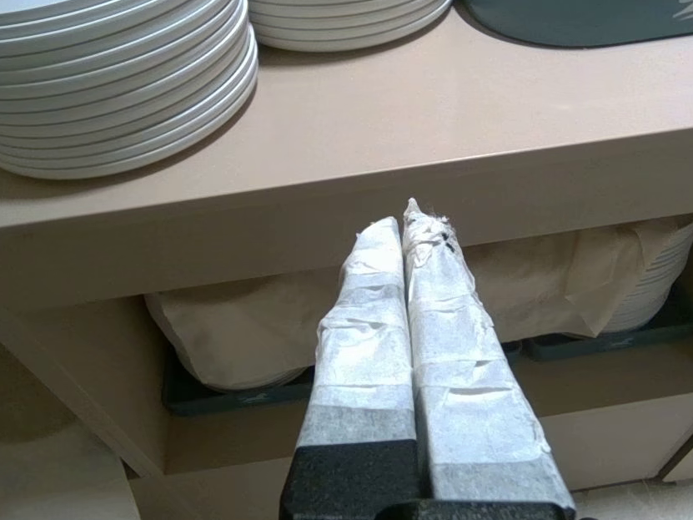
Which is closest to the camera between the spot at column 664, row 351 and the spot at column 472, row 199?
spot at column 472, row 199
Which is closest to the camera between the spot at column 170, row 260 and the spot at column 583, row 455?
spot at column 170, row 260
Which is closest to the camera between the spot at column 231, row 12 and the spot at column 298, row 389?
spot at column 231, row 12
